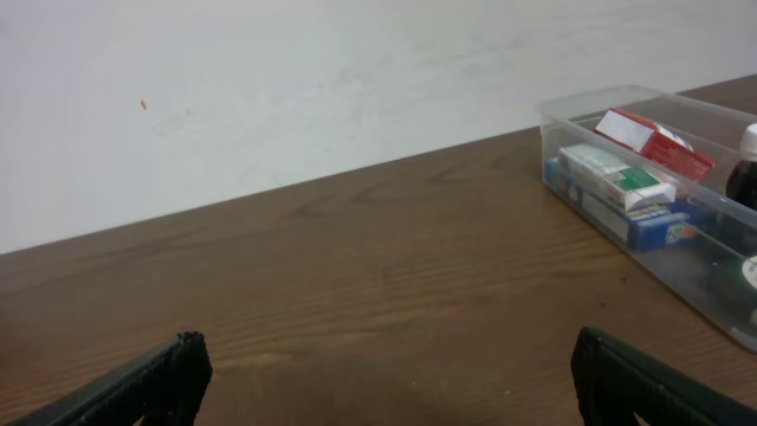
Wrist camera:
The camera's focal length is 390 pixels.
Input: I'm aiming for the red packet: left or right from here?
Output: right
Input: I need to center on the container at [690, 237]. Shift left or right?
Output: right
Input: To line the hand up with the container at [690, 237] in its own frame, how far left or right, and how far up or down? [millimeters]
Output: right by 243 millimetres; down by 76 millimetres
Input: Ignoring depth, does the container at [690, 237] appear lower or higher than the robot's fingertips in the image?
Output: higher
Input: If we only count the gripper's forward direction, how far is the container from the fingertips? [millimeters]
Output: 190 millimetres
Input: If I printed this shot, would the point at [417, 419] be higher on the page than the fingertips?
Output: no
